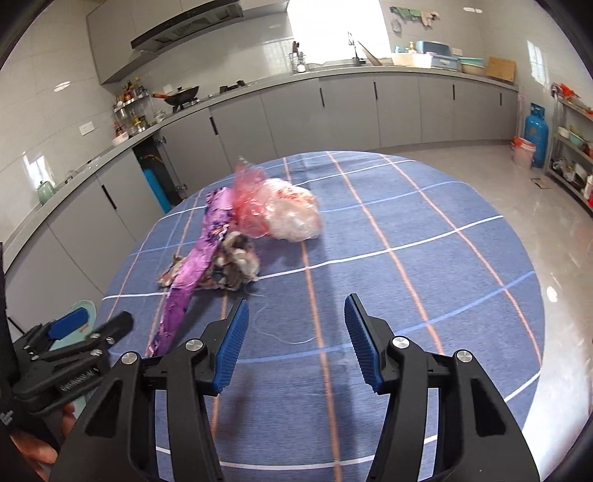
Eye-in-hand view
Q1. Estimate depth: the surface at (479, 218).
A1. 21.2 cm

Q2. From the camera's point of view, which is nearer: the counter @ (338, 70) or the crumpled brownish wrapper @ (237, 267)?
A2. The crumpled brownish wrapper

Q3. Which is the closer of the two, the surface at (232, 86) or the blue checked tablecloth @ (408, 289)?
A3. The blue checked tablecloth @ (408, 289)

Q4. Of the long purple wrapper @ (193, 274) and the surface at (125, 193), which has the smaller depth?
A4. The long purple wrapper @ (193, 274)

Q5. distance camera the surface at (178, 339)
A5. 19.4 cm

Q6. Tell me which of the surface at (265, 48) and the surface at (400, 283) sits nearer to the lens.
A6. The surface at (400, 283)

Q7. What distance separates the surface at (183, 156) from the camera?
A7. 154.6 cm

